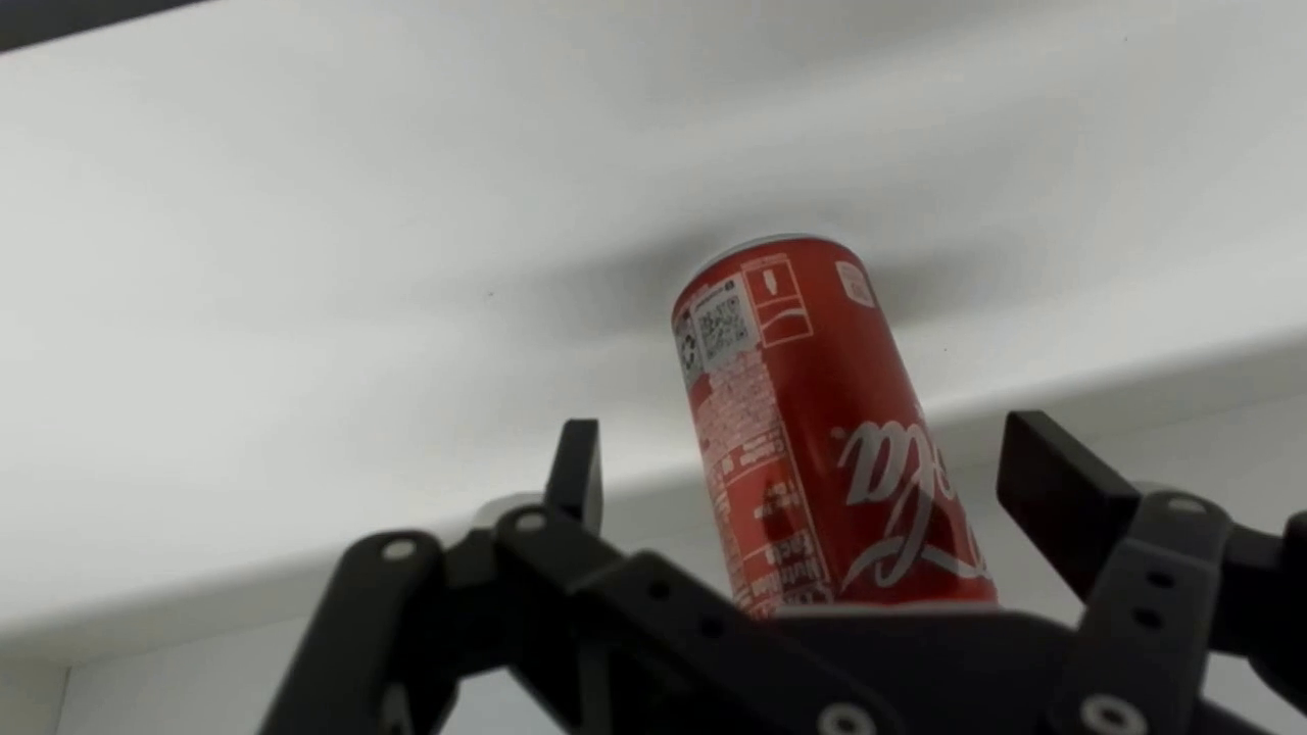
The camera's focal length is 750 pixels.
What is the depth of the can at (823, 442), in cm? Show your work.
Real size: about 5.5 cm
Edges: (709, 488), (918, 404)
Size in pixels = sqrt((918 - 709)^2 + (488 - 404)^2) = 225 px
Distance from the camera = focal length * real size / size in pixels = 750 * 5.5 / 225 = 18.3 cm
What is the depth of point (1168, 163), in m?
0.20
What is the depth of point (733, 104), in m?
0.16
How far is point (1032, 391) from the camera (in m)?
0.31
